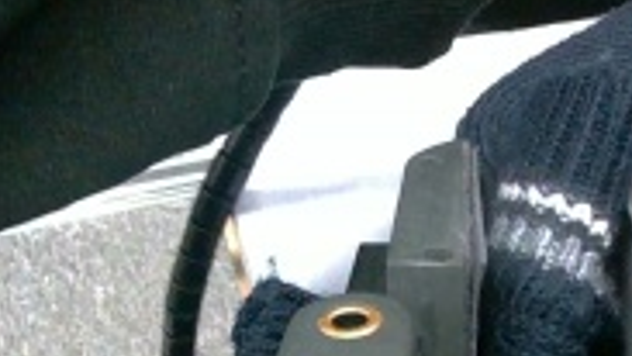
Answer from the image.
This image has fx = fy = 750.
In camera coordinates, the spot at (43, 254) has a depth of 41 inches.
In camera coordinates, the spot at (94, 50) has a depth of 4 inches.
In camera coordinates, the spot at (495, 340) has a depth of 3 inches.
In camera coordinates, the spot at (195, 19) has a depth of 4 inches.
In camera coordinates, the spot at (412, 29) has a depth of 5 inches.
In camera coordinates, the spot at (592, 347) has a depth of 3 inches.
